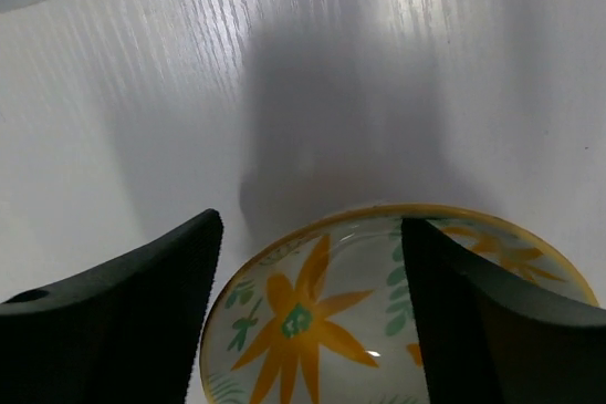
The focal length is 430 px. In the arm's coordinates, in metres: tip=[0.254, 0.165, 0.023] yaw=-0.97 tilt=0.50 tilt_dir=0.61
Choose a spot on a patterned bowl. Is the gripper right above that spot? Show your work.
Patterned bowl: at (310, 346)
Going straight down, the gripper lands at: (312, 192)
Error right in the picture ≈ -0.001 m
Error up in the picture ≈ -0.061 m
Picture right, in the arm's axes = (cos(yaw), sin(yaw)) = (cos(-0.97), sin(-0.97)) = (0.565, -0.825)
Picture up, in the arm's axes = (-sin(yaw), cos(yaw)) = (0.825, 0.565)
Move = error right * picture right + error up * picture up = -0.001 * (0.565, -0.825) + (-0.061) * (0.825, 0.565) = (-0.051, -0.034) m
Target = tip + move = (0.254, 0.165) + (-0.051, -0.034) = (0.203, 0.131) m
Length of the move = sqrt((-0.051)^2 + (-0.034)^2) = 0.061 m
Lined up (within 0.02 m)? 0.061 >= 0.02, so no
